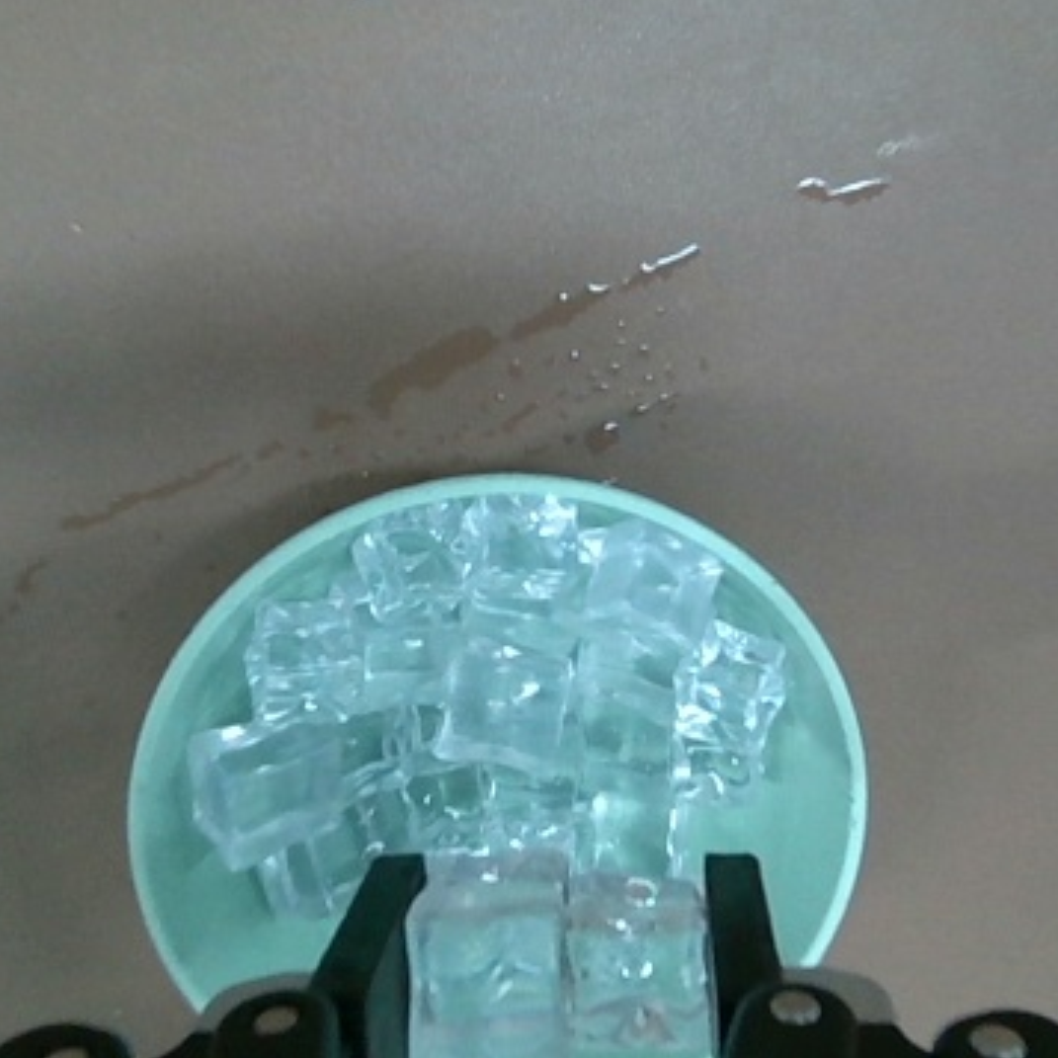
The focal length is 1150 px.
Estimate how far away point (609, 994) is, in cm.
14.7
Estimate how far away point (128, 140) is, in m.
0.225
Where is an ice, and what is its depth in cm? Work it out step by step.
Location: (484, 937)
Opposite edges: (412, 981), (560, 975)
Apparent size = √((560 − 412)² + (981 − 975)²) = 148 px
Actual size ≈ 1.9 cm
Depth = focal length × actual size ÷ apparent size = 1150 × 1.9 ÷ 148 = 14.8 cm
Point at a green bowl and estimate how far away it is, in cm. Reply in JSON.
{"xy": [220, 937], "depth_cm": 22.0}
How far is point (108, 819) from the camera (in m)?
0.258
